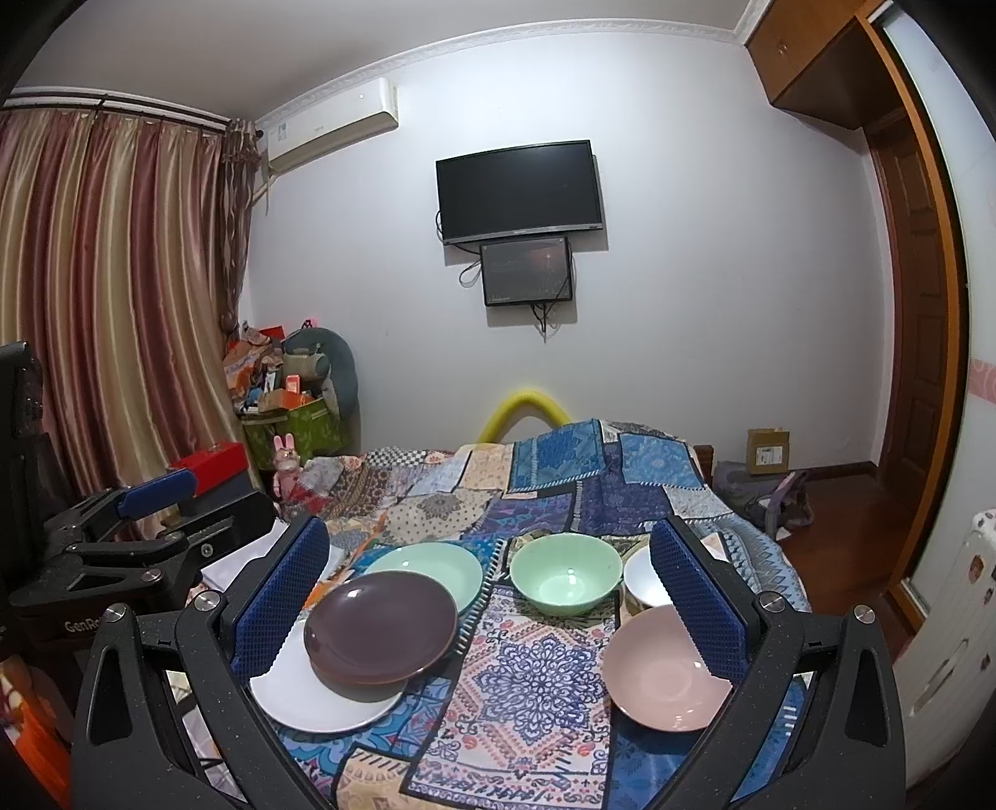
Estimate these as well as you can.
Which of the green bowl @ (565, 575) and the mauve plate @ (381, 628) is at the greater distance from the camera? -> My answer is the green bowl.
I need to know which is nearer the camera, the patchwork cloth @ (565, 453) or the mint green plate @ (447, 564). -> The mint green plate is closer.
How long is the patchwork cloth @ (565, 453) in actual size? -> close to 0.252 m
